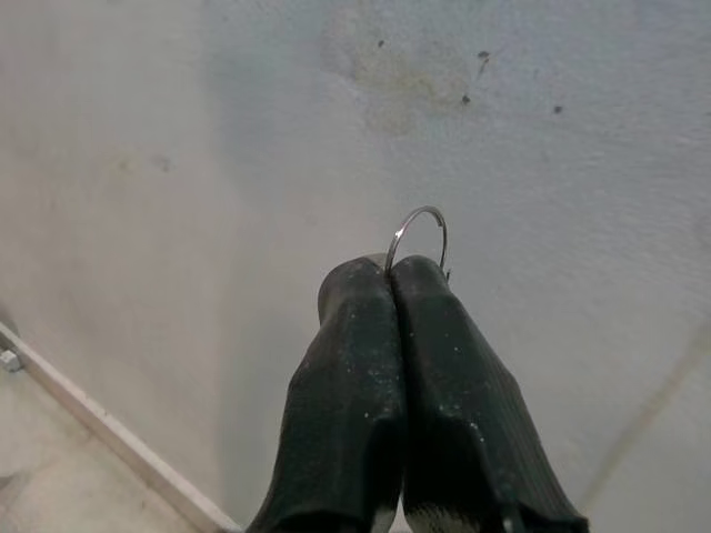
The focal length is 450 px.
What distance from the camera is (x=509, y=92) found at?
0.253 meters

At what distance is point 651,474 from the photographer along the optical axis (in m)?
0.286

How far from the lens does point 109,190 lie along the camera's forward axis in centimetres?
55.3

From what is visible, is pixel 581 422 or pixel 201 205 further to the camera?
pixel 201 205

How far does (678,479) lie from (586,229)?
169 millimetres

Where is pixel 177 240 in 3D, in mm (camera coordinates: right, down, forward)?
(-199, -27, 504)

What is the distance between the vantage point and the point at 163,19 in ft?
1.282

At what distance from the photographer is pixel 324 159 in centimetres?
34.3

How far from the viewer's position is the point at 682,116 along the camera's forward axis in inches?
8.38

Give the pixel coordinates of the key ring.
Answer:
(421, 233)

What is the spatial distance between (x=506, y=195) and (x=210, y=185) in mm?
285

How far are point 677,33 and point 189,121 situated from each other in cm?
37.3

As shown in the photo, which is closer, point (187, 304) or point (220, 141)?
point (220, 141)

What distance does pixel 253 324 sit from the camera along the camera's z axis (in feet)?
1.565

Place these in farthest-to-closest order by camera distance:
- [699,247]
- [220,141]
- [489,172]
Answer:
[220,141], [489,172], [699,247]

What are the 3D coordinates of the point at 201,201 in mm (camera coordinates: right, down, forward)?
(-154, -63, 452)

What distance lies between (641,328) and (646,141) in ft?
0.343

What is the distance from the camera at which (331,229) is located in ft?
1.190
